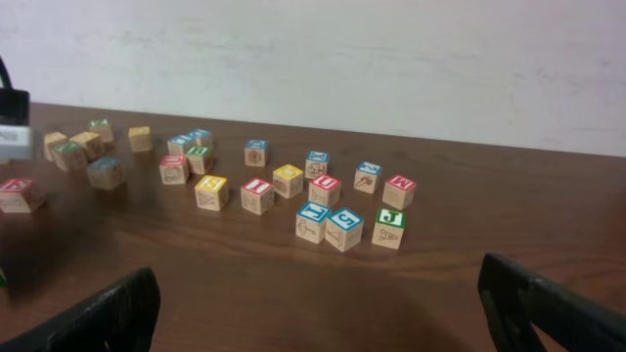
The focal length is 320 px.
From the hand's current position, the red-edged block near (398, 192) is to the right.
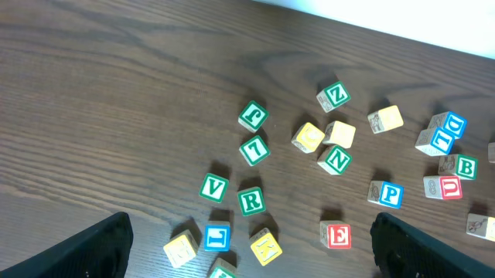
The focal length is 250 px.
From the hand's current position, the red-edged block near (451, 188) is to the right.
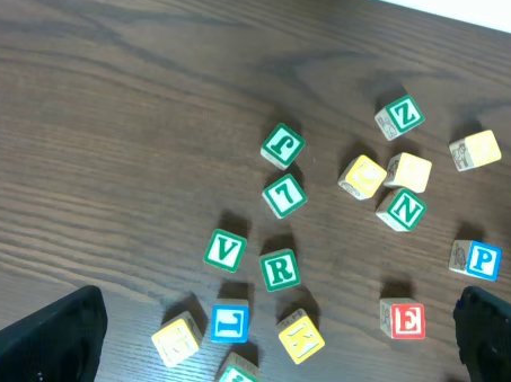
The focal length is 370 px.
From the hand's current position, the red-edged block near (403, 325) is to the right.
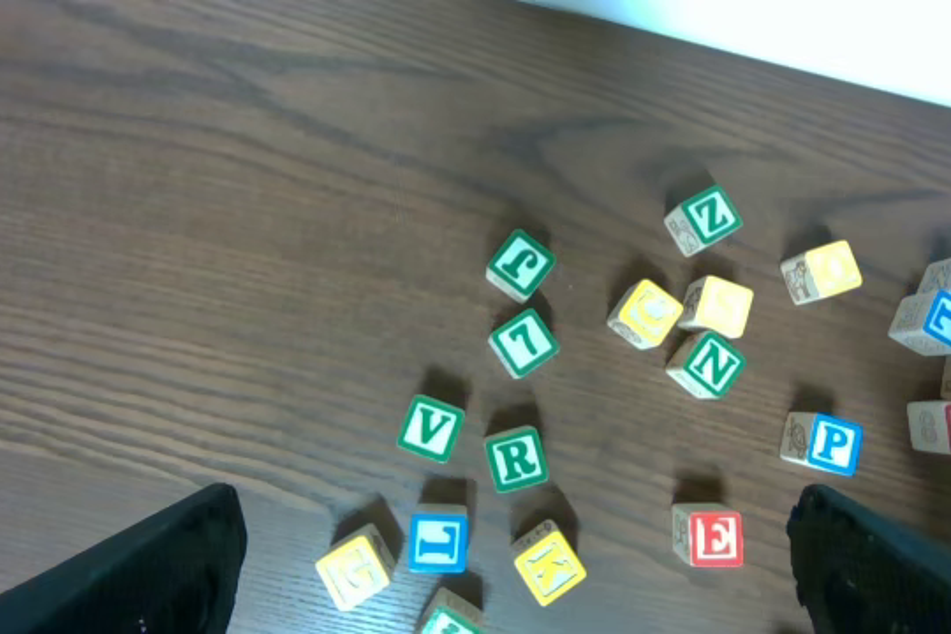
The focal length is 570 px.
From the hand's current position, the red-edged block near (708, 545) is to the right.
